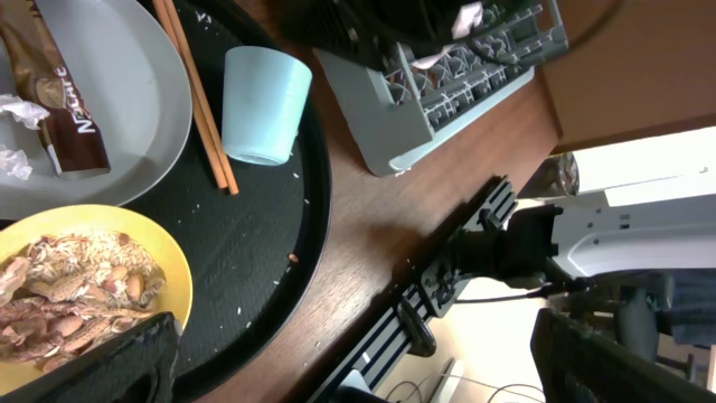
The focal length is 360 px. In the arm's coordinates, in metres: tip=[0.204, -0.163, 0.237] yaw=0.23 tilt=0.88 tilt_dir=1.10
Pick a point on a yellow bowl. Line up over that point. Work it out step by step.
Yellow bowl: at (73, 218)
Going straight down, the gripper lands at: (170, 287)
Error right in the picture: about -0.063 m
Error up in the picture: about 0.044 m
Picture right, in the arm's axes = (cos(yaw), sin(yaw)) = (cos(0.23), sin(0.23)) = (0.974, 0.228)
Picture up, in the arm's axes = (-sin(yaw), cos(yaw)) = (-0.228, 0.974)
Move = error right * picture right + error up * picture up = -0.063 * (0.974, 0.228) + 0.044 * (-0.228, 0.974) = (-0.071, 0.028) m
Target = tip + move = (0.204, -0.163) + (-0.071, 0.028) = (0.133, -0.135) m
Length of the move = sqrt((-0.071)^2 + 0.028^2) = 0.076 m
Lined up before moving (within 0.02 m)? 0.076 >= 0.02, so no
